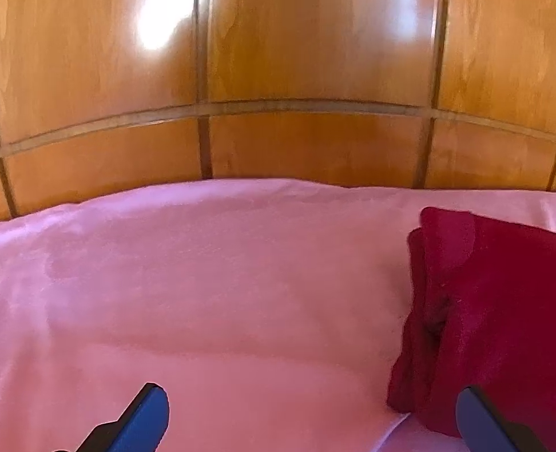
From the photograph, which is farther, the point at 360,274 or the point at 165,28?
the point at 165,28

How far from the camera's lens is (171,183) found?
0.574m

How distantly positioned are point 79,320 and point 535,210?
2.315ft

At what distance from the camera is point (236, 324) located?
0.288 metres

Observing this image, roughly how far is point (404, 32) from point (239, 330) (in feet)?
1.740

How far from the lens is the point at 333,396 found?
0.715ft

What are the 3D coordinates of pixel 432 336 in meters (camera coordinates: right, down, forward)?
(0.101, 0.070, 0.205)

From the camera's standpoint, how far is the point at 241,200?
20.39 inches

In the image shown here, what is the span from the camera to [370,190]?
1.789 ft

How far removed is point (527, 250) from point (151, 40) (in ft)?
1.808

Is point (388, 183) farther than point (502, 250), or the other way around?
point (388, 183)

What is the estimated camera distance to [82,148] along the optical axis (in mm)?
510

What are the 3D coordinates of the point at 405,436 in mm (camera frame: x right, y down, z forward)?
(81, 133, 184)

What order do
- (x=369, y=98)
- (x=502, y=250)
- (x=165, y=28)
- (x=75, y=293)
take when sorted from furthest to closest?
1. (x=369, y=98)
2. (x=165, y=28)
3. (x=75, y=293)
4. (x=502, y=250)

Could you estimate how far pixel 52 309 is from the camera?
0.311 m

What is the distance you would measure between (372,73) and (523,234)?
1.275 feet

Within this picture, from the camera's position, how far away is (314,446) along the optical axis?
0.605 ft

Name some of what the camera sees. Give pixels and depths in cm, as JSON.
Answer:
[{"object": "pink quilted bedspread", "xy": [142, 309], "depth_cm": 30.9}, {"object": "dark red folded knit garment", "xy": [525, 332], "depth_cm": 17.8}, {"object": "glossy orange-brown wooden panelled wall", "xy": [257, 51], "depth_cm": 50.0}]
